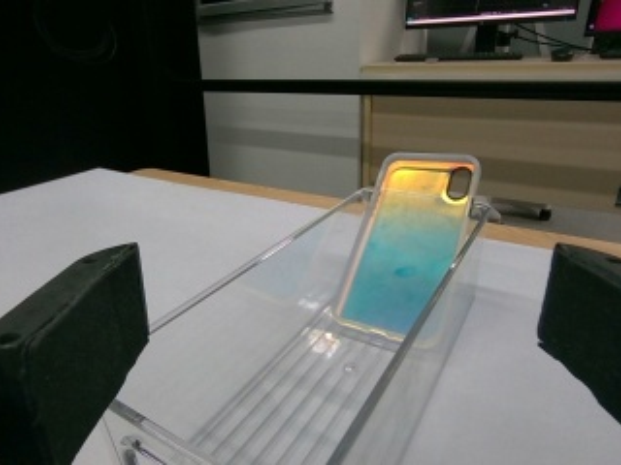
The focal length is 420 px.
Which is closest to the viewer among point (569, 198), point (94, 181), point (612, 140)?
point (94, 181)

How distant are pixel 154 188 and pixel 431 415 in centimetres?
51.2

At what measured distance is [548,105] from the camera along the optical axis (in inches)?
48.07

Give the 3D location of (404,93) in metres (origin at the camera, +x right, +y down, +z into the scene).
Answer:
(0.246, -0.364, 1.107)

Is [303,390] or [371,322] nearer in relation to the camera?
[303,390]

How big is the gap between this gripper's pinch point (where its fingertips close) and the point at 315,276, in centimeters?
18.6

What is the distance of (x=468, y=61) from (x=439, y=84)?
1.768 feet

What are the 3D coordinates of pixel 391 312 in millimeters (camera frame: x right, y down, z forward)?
(54, 54, 283)

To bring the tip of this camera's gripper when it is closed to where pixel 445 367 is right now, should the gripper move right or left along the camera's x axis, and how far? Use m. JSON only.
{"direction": "right", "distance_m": 0.074}

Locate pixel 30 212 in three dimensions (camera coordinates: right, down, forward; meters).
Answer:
(-0.359, -0.026, 0.529)

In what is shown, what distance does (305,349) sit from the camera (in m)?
0.271

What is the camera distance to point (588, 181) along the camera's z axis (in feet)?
4.086

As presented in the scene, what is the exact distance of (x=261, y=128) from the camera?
1.739 m

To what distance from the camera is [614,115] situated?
1.148m

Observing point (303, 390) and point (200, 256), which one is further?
point (200, 256)

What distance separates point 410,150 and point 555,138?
446mm

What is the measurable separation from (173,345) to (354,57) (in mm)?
1412

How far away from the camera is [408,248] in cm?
29.8

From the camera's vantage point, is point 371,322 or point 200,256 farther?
point 200,256

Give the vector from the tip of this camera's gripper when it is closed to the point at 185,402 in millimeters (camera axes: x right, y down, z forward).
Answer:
(-69, 75, 93)

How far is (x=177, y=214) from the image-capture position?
0.507 m

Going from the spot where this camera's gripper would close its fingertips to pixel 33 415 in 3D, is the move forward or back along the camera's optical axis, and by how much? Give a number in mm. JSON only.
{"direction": "back", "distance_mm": 55}

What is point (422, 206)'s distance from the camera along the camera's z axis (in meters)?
0.310

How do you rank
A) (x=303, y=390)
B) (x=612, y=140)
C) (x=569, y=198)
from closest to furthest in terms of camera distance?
(x=303, y=390)
(x=612, y=140)
(x=569, y=198)

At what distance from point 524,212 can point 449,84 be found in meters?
1.156

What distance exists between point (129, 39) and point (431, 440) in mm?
1626

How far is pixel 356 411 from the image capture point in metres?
0.223
